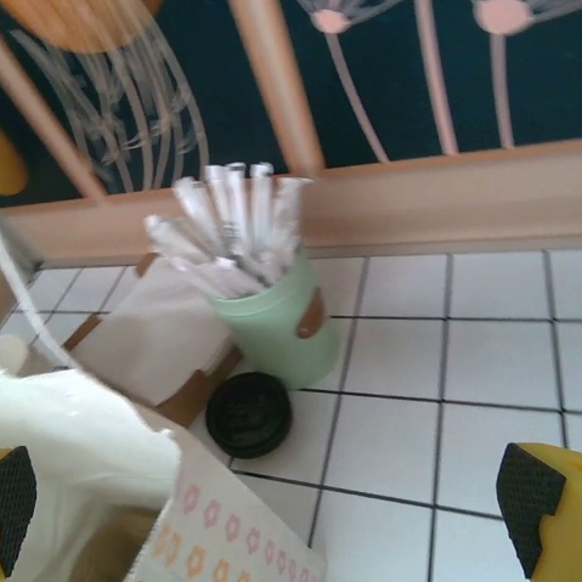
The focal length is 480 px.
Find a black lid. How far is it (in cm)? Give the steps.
Position in the image: (249, 408)
Edges: (207, 426), (289, 405)
Size in the image = √((289 - 207)² + (426 - 405)²) = 85 px
Actual size ≈ 8.8 cm
Depth = focal length · actual size / size in the image = 480 · 8.8 / 85 = 49.7 cm
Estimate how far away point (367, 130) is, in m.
0.528
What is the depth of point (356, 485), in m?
0.437
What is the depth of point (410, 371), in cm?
49.3
